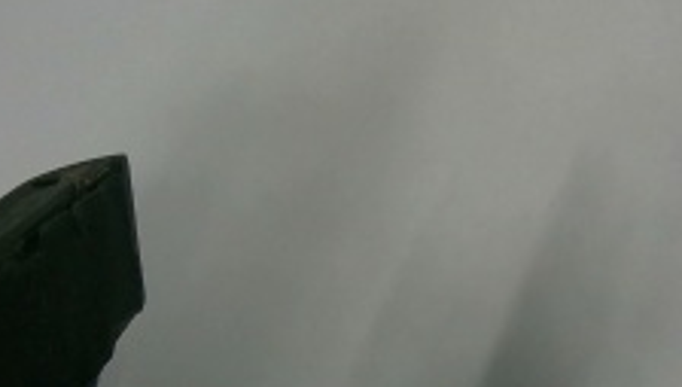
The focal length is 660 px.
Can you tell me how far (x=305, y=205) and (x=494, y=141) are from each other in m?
0.051

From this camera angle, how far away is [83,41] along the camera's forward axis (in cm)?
18.7

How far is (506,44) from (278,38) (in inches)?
2.48

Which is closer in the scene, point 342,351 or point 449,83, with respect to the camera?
point 342,351

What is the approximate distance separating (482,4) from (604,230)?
0.071 m

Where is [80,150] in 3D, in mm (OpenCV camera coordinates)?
(-66, -11, 176)

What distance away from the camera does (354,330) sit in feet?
0.511

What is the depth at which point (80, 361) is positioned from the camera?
0.082 metres

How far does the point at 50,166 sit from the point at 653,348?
154 mm

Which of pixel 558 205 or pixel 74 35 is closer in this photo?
pixel 558 205

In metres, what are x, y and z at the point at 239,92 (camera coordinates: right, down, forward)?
(-0.027, -0.027, 0.178)

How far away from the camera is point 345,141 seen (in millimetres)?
171

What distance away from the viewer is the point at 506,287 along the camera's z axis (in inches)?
6.14

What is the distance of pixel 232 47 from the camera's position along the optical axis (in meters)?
0.183

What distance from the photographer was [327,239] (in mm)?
163

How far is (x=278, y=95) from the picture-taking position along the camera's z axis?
17.7 cm

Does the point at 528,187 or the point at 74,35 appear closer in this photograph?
the point at 528,187

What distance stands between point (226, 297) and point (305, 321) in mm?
20

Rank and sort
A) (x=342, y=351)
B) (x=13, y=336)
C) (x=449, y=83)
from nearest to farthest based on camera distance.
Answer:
(x=13, y=336), (x=342, y=351), (x=449, y=83)

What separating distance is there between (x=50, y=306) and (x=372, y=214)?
9.7 cm

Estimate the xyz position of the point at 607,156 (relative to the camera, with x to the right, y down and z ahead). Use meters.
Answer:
(0.069, -0.009, 0.164)

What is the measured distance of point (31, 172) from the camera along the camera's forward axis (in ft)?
0.574

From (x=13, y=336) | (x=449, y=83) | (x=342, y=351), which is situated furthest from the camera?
(x=449, y=83)
